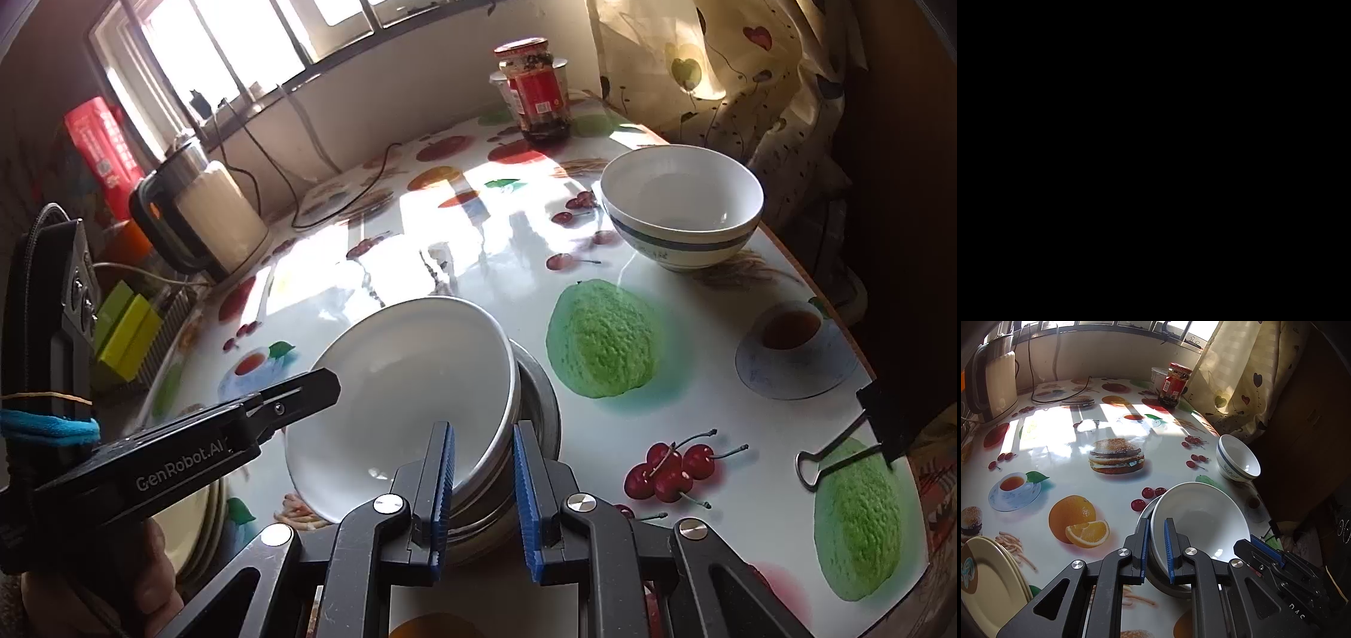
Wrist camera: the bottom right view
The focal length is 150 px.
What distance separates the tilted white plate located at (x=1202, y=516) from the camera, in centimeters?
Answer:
About 16.0 cm
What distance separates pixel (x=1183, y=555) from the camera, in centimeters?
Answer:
About 7.6 cm
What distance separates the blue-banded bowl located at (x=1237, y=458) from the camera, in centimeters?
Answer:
About 29.9 cm
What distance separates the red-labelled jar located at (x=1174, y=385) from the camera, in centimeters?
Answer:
About 34.8 cm
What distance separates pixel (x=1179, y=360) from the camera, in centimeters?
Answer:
About 47.1 cm
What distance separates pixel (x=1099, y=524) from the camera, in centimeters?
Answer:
About 17.1 cm
